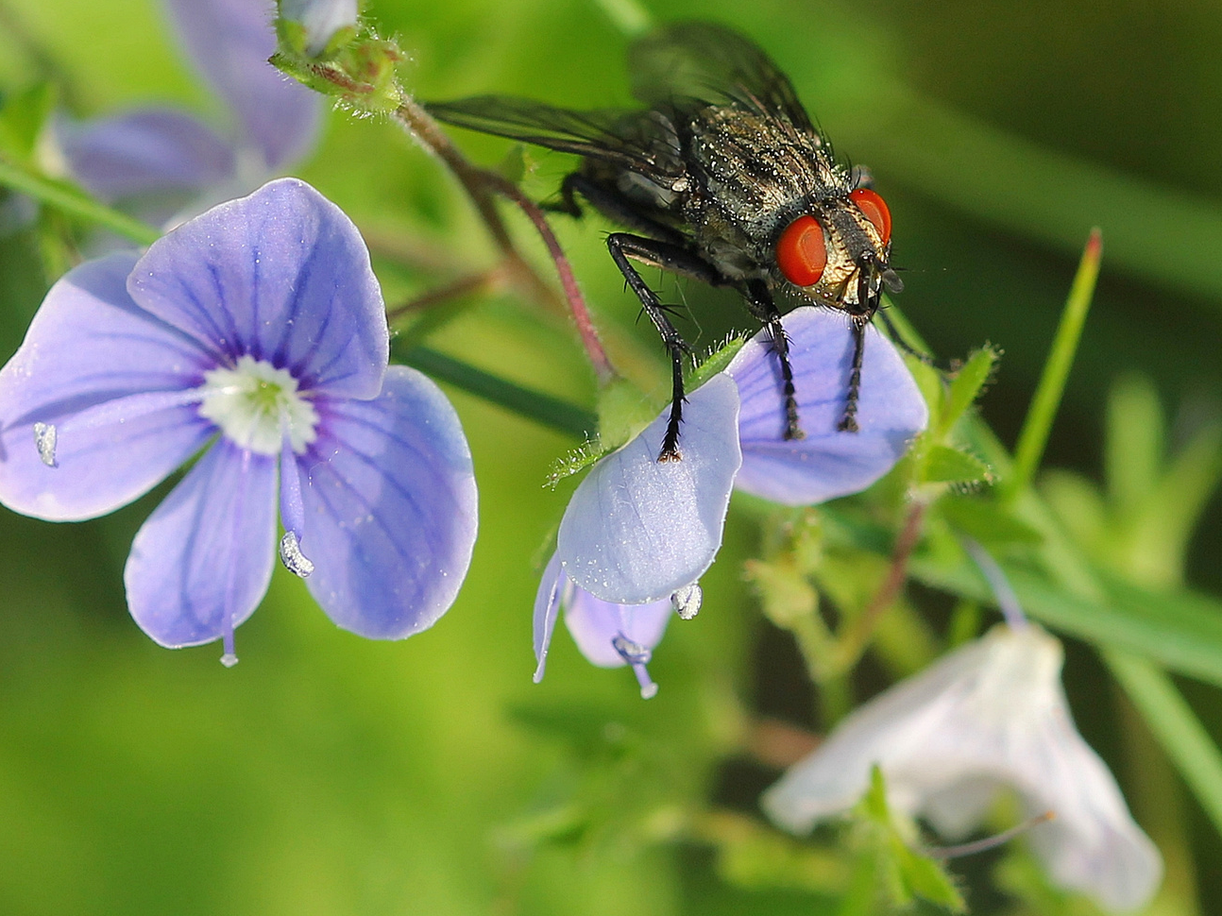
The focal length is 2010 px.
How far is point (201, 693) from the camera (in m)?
0.06
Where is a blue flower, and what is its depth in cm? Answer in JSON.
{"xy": [257, 412], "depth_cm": 4.2}
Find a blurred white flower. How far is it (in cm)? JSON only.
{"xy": [982, 757], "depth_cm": 4.6}
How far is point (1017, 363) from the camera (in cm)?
6.4
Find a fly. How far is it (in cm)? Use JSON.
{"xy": [718, 193], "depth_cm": 4.1}
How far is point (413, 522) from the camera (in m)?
0.04
